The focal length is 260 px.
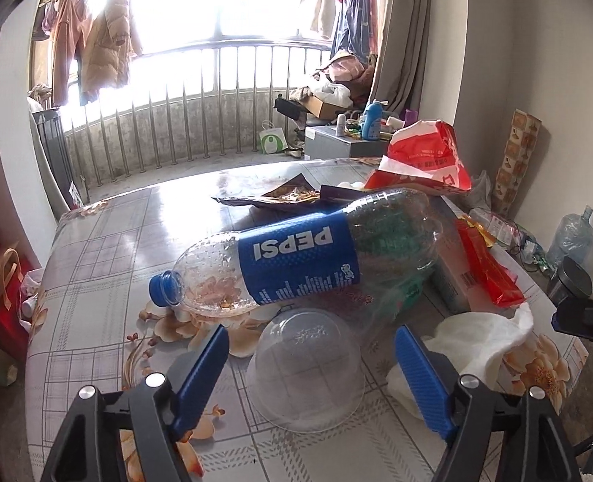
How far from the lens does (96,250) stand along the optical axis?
0.938 feet

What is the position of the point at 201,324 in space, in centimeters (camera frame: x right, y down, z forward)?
(-8.3, 7.1, 20.7)

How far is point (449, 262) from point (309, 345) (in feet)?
0.545

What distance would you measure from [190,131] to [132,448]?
234.7cm

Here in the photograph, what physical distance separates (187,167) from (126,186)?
0.538m

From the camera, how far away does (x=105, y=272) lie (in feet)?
0.829

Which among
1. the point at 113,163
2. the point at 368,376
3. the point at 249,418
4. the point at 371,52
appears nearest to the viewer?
the point at 249,418

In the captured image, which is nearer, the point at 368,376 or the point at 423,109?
the point at 368,376

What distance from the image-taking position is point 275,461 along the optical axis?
11.8cm

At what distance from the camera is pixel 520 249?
1058 millimetres

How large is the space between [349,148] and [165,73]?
1739 millimetres

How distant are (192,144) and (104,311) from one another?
7.287 feet

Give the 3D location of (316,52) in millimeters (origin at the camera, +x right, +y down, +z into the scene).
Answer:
(162, -1762, 1938)

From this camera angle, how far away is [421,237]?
0.177 m

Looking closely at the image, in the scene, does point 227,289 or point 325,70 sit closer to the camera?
point 227,289

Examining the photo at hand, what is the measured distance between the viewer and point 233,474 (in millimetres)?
108

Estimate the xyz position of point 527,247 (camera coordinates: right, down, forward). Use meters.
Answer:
(1.315, -0.001, 1.045)

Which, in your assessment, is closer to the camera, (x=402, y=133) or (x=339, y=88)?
(x=402, y=133)

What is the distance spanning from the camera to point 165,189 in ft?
1.413

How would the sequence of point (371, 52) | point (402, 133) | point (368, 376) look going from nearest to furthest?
point (368, 376), point (402, 133), point (371, 52)

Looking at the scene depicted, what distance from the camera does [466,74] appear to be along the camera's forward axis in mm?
957

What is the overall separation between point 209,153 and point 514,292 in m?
2.404

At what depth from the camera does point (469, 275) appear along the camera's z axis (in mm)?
211
